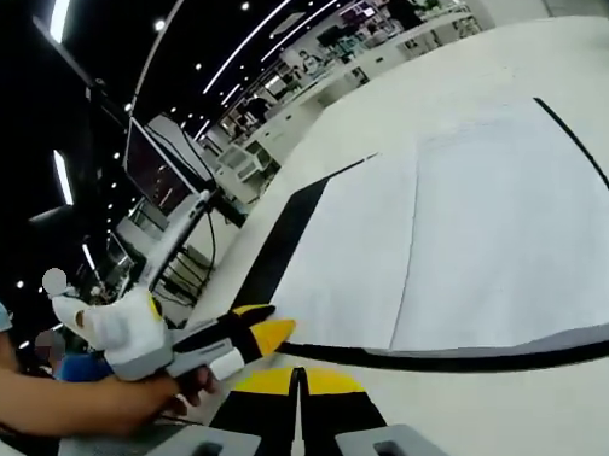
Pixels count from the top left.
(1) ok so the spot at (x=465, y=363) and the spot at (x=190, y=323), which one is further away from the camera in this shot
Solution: the spot at (x=190, y=323)
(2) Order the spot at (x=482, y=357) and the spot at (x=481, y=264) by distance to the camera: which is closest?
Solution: the spot at (x=482, y=357)
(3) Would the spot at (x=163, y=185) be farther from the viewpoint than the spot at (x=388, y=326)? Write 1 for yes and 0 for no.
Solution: 1
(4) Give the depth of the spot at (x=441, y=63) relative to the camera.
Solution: approximately 53.5cm
